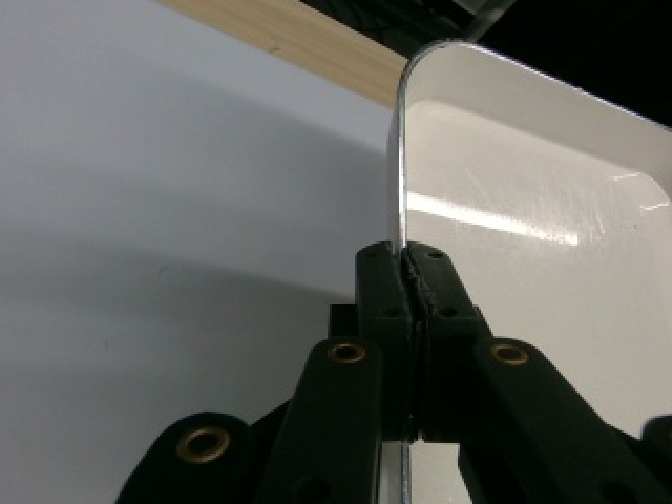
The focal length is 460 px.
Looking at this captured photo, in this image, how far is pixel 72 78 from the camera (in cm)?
18.6

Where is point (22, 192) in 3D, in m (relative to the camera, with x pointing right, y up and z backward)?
(-0.106, 0.020, -0.159)

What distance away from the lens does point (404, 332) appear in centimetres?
7.4

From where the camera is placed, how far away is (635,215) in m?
0.17

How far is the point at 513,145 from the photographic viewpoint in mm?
165

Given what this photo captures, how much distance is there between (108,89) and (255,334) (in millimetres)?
118

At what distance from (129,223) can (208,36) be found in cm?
11.9

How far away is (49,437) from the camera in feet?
0.44

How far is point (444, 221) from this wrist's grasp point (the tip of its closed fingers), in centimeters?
3.5

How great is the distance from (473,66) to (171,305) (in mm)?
132

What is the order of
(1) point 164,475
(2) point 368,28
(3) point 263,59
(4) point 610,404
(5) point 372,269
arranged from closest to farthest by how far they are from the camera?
1. (1) point 164,475
2. (5) point 372,269
3. (4) point 610,404
4. (3) point 263,59
5. (2) point 368,28

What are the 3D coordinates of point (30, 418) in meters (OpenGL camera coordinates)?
(-0.087, -0.048, -0.134)

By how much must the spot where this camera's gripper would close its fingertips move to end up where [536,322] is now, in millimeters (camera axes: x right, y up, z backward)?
(48, -15, -27)

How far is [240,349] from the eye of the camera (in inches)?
6.89

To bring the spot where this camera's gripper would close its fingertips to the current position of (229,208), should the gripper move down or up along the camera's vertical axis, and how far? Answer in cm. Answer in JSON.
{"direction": "up", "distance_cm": 2.6}

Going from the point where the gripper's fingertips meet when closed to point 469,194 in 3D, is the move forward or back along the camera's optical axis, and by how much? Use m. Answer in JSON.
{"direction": "forward", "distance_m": 0.035}

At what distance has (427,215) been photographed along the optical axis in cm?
13.5

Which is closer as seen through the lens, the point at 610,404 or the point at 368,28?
the point at 610,404

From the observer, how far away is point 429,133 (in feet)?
0.48

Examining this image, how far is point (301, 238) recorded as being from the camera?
212 millimetres

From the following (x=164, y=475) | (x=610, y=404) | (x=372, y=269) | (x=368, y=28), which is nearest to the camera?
(x=164, y=475)

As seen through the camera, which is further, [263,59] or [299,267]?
[263,59]

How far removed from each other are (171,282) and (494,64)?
0.443 feet

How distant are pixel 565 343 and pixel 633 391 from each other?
0.03 meters

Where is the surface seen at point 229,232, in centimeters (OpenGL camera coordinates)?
(-4.4, 0.8, -19.4)

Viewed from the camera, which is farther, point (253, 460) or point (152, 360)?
point (152, 360)

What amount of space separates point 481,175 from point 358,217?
3.60 inches
